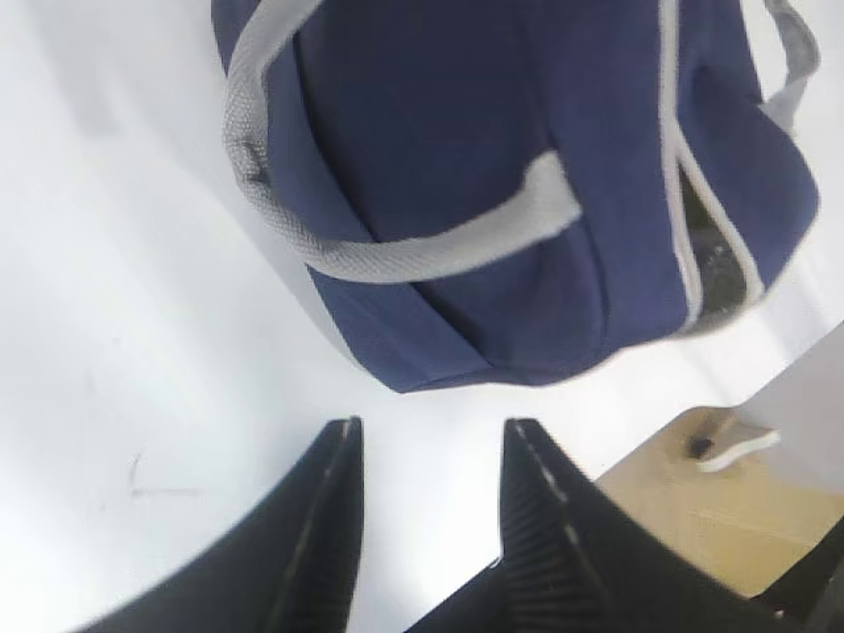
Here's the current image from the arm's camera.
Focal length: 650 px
From the hand's current position, the bag seen at x=522, y=190 is to the right.
The depth of the bag seen at x=522, y=190 is 18.3 centimetres.
